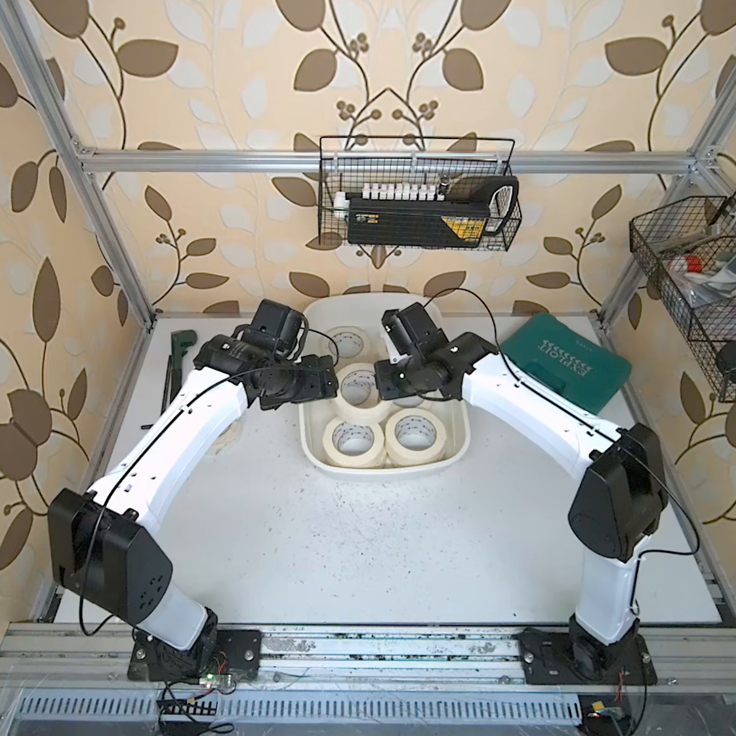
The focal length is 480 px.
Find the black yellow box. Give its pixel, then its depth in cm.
(465, 214), 84.7 cm
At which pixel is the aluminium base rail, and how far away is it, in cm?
(57, 652), 76.9 cm
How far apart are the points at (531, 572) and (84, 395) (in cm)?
93.5
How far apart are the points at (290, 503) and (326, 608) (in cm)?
19.5
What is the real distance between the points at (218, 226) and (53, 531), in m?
0.781
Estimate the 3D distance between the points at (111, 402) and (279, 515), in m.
0.514
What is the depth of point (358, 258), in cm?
113.4
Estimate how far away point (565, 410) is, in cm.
53.7
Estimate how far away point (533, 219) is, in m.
1.054
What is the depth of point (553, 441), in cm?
53.7
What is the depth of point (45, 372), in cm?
87.2
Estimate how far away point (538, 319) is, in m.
1.169
